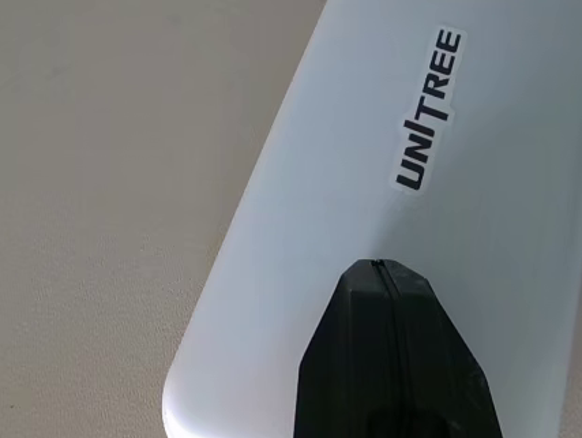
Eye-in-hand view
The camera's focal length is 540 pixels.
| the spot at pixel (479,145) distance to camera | 13.0 centimetres |
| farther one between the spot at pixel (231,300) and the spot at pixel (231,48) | the spot at pixel (231,48) |
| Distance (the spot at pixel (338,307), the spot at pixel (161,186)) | 10.9 centimetres |
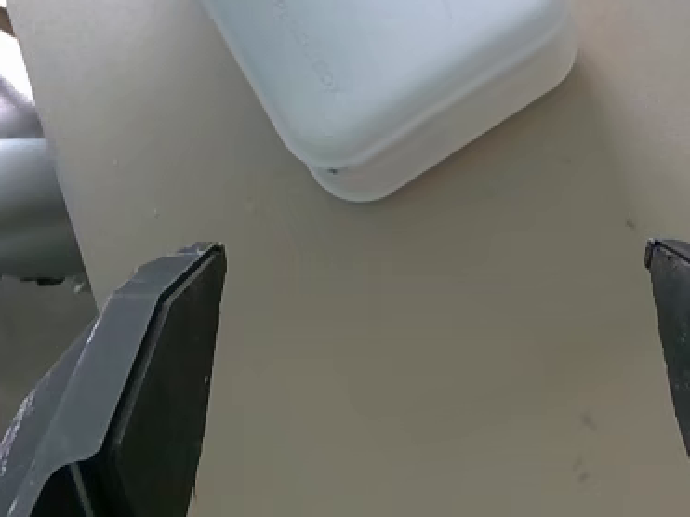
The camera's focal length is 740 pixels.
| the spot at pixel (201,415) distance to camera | 10.7 centimetres |
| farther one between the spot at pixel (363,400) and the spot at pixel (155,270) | the spot at pixel (363,400) |
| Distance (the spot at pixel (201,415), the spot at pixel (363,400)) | 7.7 centimetres |
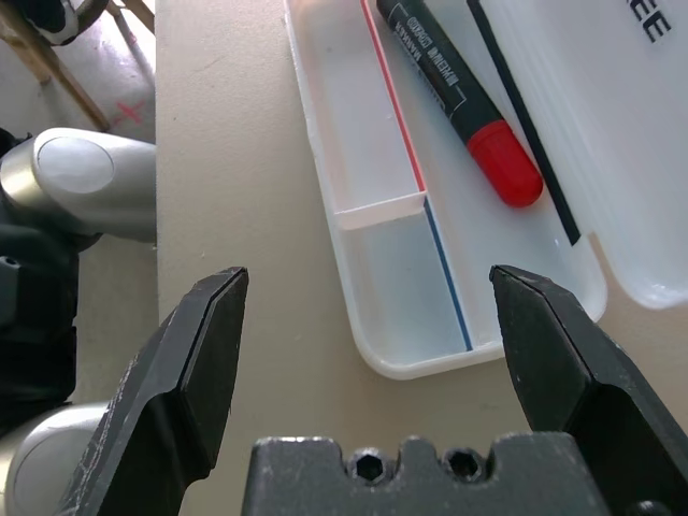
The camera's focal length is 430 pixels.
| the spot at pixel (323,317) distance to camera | 15.3 centimetres |
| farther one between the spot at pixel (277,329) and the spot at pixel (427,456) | the spot at pixel (277,329) |
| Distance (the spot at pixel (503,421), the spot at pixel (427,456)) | 8.5 centimetres |
